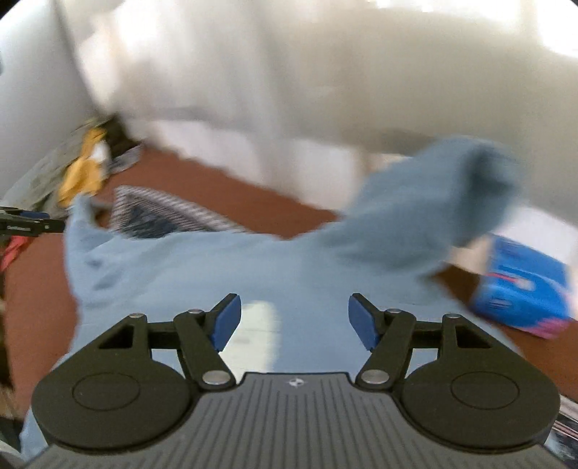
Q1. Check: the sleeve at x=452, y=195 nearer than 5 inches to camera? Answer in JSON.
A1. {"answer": false}

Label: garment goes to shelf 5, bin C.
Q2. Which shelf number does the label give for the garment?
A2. Shelf 5

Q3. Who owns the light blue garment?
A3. Can't tell from the photo

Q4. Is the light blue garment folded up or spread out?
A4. Spread out, with some wrinkles

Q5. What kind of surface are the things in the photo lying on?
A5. They are lying on a reddish-brown surface.

